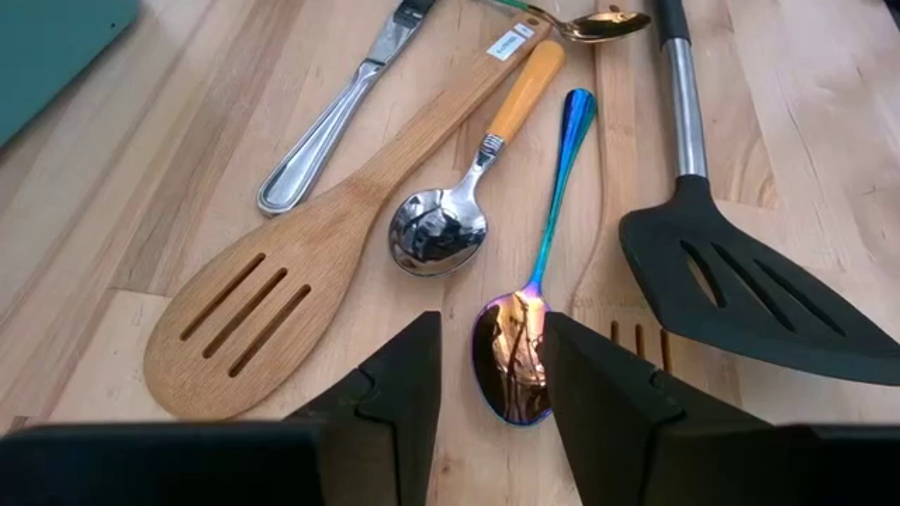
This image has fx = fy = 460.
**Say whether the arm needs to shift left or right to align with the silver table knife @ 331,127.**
left

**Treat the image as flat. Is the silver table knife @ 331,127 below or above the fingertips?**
above

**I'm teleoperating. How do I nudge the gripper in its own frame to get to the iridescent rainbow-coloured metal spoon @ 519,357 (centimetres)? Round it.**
1 centimetre right, 4 centimetres down, 5 centimetres forward

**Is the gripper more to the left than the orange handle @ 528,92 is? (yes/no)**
yes

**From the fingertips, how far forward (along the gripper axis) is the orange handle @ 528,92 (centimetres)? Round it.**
approximately 18 centimetres

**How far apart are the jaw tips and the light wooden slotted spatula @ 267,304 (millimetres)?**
approximately 110 millimetres

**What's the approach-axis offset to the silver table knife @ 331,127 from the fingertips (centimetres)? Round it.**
approximately 14 centimetres

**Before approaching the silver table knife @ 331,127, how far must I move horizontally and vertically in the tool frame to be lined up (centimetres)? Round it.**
7 centimetres left, 4 centimetres up

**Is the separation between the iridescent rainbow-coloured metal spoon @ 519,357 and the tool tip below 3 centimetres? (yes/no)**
no

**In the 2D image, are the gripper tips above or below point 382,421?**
above

